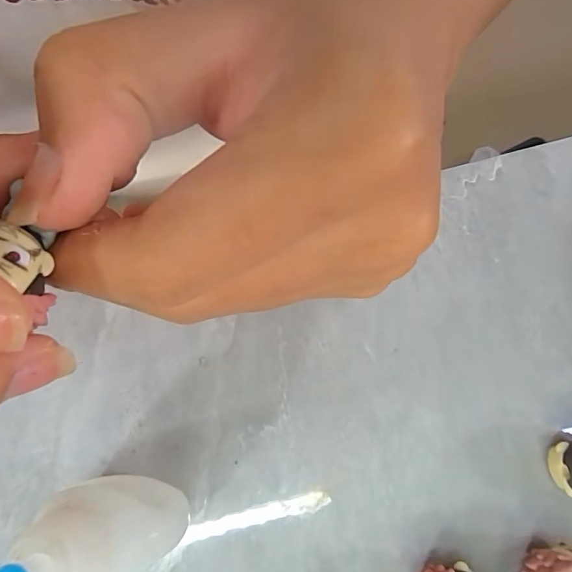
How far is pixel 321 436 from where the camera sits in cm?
14.0

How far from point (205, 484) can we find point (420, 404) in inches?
2.92

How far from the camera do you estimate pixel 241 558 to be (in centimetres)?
13.0

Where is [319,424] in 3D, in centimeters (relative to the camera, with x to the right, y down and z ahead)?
(1.0, 4.5, 14.1)

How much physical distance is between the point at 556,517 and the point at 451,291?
7.5 cm

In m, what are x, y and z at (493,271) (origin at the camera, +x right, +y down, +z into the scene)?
(0.072, -0.005, 0.157)

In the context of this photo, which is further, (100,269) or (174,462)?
(174,462)

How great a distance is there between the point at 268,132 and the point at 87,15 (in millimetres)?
163

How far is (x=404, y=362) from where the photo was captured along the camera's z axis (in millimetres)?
148

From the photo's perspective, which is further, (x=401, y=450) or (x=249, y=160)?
(x=401, y=450)

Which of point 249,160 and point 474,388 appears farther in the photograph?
point 474,388

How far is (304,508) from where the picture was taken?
13.3cm

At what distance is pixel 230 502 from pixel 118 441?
0.041m

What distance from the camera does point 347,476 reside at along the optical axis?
0.449ft

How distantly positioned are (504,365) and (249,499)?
9.4 cm

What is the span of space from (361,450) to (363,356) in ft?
0.099

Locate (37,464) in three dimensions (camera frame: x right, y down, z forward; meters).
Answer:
(-0.081, 0.058, 0.134)

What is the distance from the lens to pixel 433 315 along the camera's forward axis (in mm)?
153

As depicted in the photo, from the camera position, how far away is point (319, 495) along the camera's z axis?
0.134 m

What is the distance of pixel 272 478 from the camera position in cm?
13.6

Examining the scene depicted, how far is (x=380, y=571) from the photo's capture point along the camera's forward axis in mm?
130
